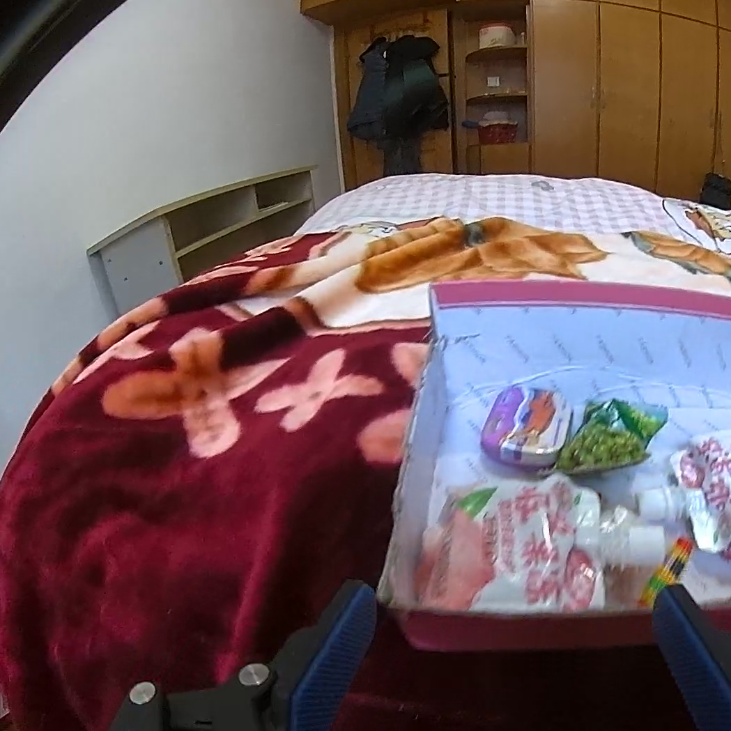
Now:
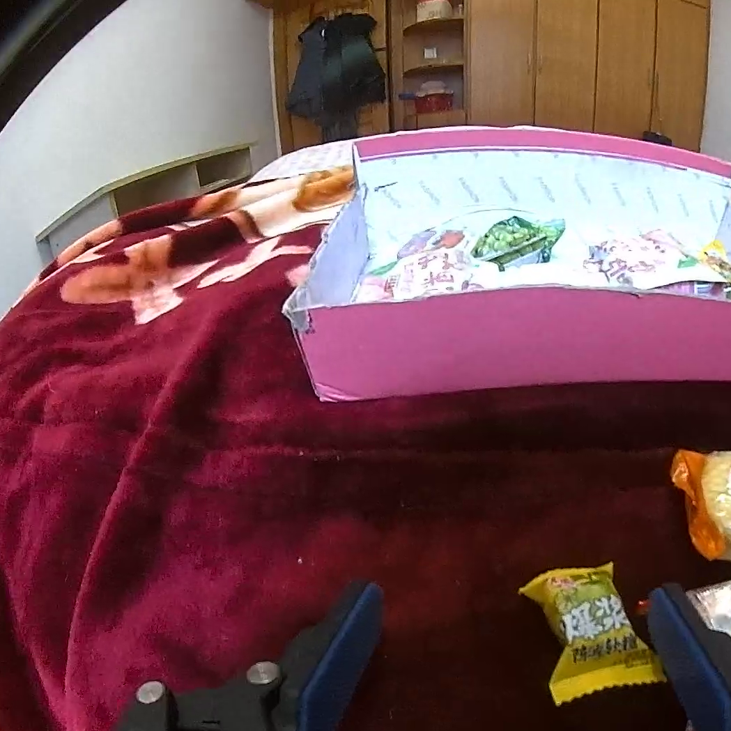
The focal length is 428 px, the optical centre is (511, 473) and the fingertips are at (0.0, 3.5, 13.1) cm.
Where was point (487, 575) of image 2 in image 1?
out of view
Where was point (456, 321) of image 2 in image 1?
[560, 635]
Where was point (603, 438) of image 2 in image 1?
[680, 705]
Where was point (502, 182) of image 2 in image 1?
[599, 341]
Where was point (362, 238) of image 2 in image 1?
[441, 398]
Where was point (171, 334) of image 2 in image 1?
[235, 500]
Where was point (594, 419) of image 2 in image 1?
[675, 687]
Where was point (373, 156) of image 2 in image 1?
[453, 303]
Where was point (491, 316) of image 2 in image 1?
[596, 636]
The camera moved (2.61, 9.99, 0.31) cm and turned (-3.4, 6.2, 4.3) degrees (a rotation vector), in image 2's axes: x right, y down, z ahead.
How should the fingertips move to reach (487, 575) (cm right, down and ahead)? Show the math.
In image 1: out of view, so can't triangulate
Depth ≈ 13.7 cm
Right of the camera = (x − centre x) × depth ÷ focal length = (487 − 511) × 13.7 ÷ 428 = -0.8 cm
Down from the camera = (y − centre y) × depth ÷ focal length = (575 − 473) × 13.7 ÷ 428 = 3.3 cm
From the fingertips = (right, down, depth) − fingertips = (-0.8, 3.3, 13.7) − (0.0, 3.5, 13.1) = (-0.8, -0.2, 0.6) cm
Between the fingers? maybe
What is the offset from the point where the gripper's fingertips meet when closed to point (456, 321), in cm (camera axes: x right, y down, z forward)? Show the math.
In image 1: (560, 635)
Lens distortion: small
With the camera's turn undone = (560, 635) rotated by (3.4, -6.2, -4.3) degrees = (524, 603)
Parallax in y = 603 − 321 = 282 px
Pixels from centre = 603 − 473 = 130 px
Depth = (focal length × move down − pixels from centre × move ahead) ÷ parallax = (428 × 9.99 − 130 × 0.31) ÷ 282 = (4275.72 − 40.3) ÷ 282 = 4235.42 ÷ 282 = 15.0 cm
Right of the camera ≈ -2.0 cm
Down from the camera ≈ -5.6 cm
From the fingertips = (right, down, depth) − fingertips = (-2.0, -5.6, 15.0) − (0.0, 3.5, 13.1) = (-2.0, -9.1, 1.9) cm
Between the fingers? no
